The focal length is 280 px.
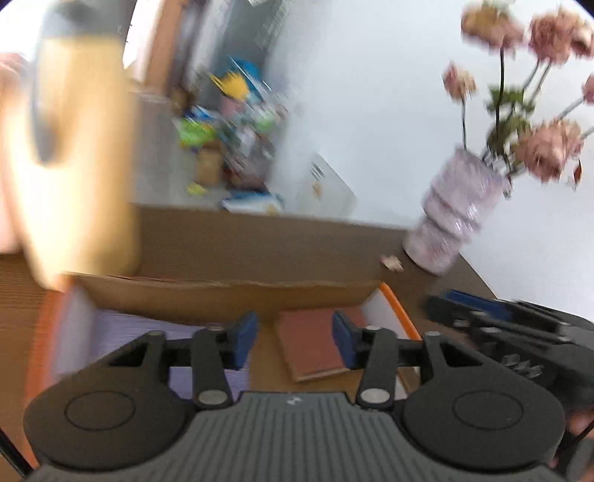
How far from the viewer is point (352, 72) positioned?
1.13 m

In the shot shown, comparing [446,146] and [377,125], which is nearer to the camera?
[446,146]

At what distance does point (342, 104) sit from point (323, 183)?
41.5 centimetres

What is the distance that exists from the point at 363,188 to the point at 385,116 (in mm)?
312

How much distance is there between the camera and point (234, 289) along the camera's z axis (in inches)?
9.72

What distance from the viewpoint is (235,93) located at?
2.06 m

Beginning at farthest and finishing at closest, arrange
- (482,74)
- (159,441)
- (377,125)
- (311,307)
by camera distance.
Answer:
(377,125)
(482,74)
(311,307)
(159,441)

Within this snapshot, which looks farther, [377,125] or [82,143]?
[377,125]

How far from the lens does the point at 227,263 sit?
14.20 inches

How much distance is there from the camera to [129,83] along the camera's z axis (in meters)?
0.18

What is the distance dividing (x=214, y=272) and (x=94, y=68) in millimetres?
271

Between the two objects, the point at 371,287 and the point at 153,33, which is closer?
the point at 371,287

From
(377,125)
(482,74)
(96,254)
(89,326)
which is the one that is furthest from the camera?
(377,125)

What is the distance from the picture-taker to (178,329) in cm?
22.1

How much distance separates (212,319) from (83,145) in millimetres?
200

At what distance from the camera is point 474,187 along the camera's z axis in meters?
0.40

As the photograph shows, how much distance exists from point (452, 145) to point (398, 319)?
672mm

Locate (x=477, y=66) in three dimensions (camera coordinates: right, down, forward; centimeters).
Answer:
(54.1, -54.3, 55.3)

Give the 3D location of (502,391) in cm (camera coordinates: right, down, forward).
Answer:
(5.4, 3.8, 5.1)

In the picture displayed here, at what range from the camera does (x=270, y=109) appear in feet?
5.73

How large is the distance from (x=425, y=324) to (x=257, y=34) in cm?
281.9

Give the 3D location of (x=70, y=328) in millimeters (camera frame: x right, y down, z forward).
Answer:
(-177, 63, 157)

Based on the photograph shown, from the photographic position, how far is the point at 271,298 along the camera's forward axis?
0.27 metres
